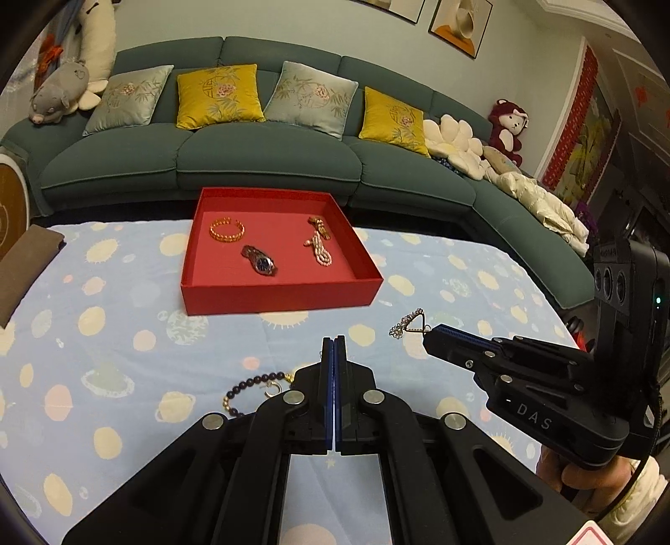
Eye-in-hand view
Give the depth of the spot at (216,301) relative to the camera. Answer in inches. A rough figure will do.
about 10in
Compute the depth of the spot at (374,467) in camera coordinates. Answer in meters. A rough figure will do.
about 0.20m
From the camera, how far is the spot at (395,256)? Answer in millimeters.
about 466mm
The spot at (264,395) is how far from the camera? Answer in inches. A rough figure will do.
about 9in
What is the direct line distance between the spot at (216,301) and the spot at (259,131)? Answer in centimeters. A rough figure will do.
about 91cm
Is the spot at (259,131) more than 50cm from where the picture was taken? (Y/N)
Y
